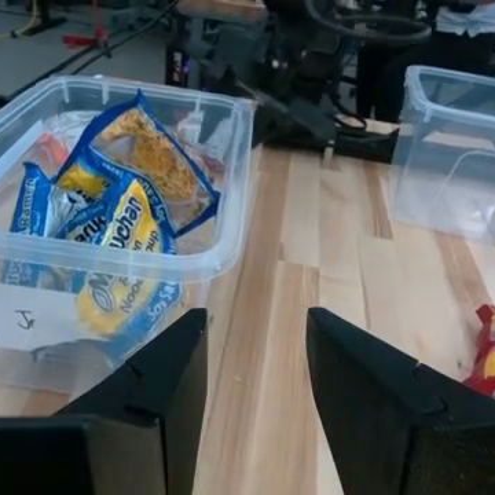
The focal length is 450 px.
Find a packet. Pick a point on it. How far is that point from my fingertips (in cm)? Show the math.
Where the fingertips would meet: pixel (257, 329), depth ≈ 11.0 cm
Packet: pixel (134, 139), depth ≈ 39.0 cm
Forward = object depth - fingertip depth = 39.0 - 11.0 = 28.0 cm
Right of the fingertips ≈ -8.2 cm
Down from the fingertips ≈ -11.7 cm
Total distance = √(forward² + right² + down²) = √(28.0² + (-8.2)² + (-11.7)²) = 31.4 cm
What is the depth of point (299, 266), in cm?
48.5
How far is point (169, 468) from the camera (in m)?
0.064
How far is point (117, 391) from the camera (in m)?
0.065
